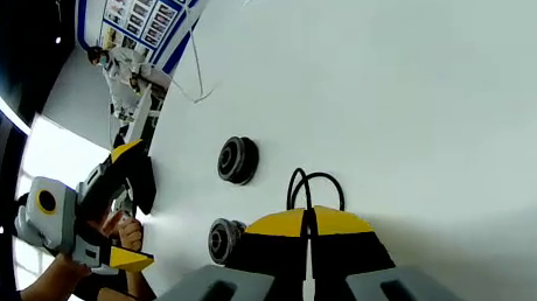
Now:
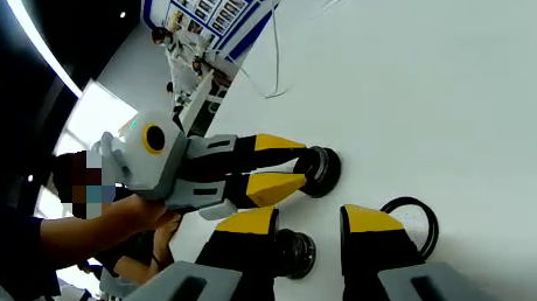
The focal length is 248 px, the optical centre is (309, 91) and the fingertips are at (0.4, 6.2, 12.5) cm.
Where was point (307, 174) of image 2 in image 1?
[227, 165]
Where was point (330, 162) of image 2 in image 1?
[246, 149]
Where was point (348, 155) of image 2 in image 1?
[267, 141]
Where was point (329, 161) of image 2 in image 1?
[246, 149]
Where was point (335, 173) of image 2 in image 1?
[253, 159]
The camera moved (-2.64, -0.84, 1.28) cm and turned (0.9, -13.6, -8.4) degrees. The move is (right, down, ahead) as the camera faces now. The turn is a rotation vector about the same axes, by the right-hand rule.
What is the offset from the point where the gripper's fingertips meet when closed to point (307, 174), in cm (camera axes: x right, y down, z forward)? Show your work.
Match in image 1: (227, 165)
Lens distortion: too large to triangulate
Depth by eye ≈ 19.3 cm
Right of the camera ≈ -0.1 cm
Down from the camera ≈ 6.7 cm
From the fingertips = (right, down, depth) - fingertips = (-0.1, 6.7, 19.3) - (0.4, 6.2, 12.5) = (-0.5, 0.5, 6.8) cm
Between the fingers? no
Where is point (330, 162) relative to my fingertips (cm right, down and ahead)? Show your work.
Match in image 1: (246, 149)
Lens distortion: too large to triangulate
Depth by eye ≈ 19.3 cm
Right of the camera ≈ 1.7 cm
Down from the camera ≈ 5.7 cm
From the fingertips = (right, down, depth) - fingertips = (1.7, 5.7, 19.3) - (0.4, 6.2, 12.5) = (1.3, -0.5, 6.8) cm
Between the fingers? no
